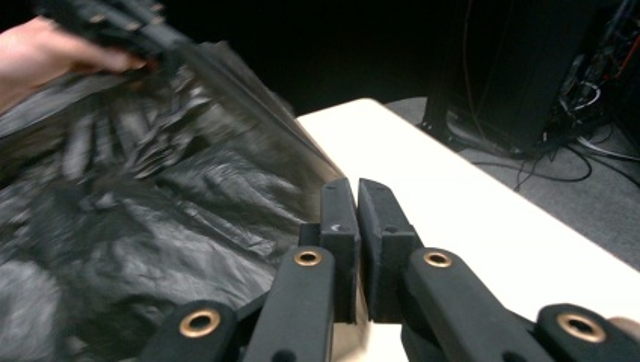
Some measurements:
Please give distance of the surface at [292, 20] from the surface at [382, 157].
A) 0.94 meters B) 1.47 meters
A)
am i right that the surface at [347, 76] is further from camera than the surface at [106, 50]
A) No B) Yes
B)
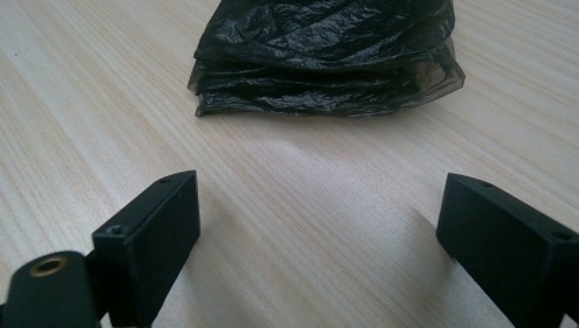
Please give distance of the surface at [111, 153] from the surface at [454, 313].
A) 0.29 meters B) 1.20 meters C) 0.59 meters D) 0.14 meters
D)
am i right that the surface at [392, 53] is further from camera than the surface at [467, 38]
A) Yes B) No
B)
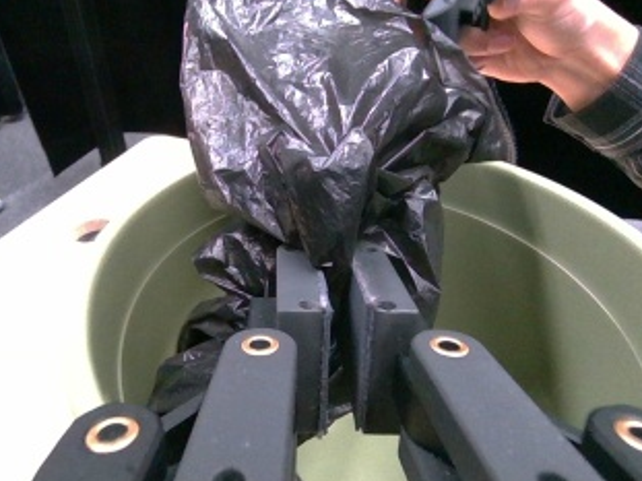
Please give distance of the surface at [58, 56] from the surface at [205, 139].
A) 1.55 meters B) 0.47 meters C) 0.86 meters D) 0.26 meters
A)
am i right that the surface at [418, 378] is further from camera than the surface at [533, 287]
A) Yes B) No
B)
